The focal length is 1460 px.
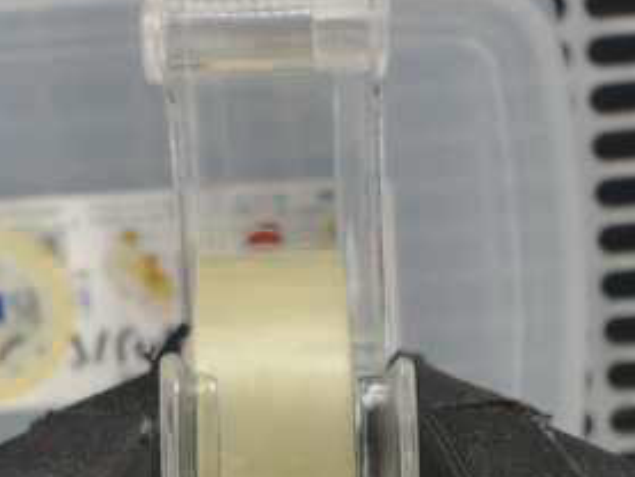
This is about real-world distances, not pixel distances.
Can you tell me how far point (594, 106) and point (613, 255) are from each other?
1.83 inches

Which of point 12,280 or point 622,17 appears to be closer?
point 12,280

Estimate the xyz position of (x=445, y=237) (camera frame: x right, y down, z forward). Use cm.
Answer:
(3.3, 0.0, 37.4)

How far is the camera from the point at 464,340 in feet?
1.237

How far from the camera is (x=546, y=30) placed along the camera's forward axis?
1.200 feet

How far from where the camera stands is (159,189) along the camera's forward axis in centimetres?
36.9

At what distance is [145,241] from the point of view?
1.214ft

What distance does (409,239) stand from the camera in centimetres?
37.4

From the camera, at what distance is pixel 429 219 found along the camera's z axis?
374mm

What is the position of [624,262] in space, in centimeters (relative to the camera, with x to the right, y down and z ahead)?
(9.5, 0.7, 45.2)

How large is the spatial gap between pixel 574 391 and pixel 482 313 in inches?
1.22

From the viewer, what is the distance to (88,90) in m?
0.367

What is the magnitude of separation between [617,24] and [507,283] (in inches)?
4.45

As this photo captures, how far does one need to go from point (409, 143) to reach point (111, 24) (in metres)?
0.080

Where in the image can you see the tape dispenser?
(280, 388)

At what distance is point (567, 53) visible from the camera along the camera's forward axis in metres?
0.445

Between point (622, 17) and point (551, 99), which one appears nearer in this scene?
point (551, 99)
